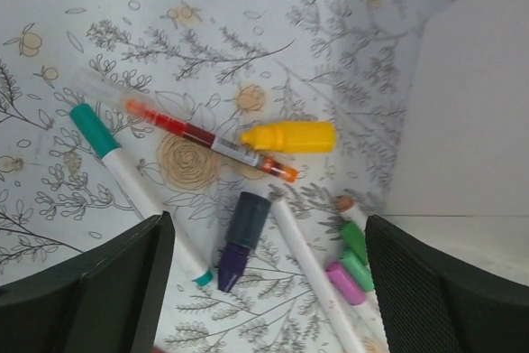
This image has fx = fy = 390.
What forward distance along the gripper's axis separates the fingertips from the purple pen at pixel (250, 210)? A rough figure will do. 5 cm
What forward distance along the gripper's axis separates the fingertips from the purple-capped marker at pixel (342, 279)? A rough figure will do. 3 cm
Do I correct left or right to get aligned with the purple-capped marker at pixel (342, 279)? right
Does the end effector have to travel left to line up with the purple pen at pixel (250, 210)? yes
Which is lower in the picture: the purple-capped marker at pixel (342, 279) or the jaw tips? the purple-capped marker at pixel (342, 279)
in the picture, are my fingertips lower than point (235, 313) no
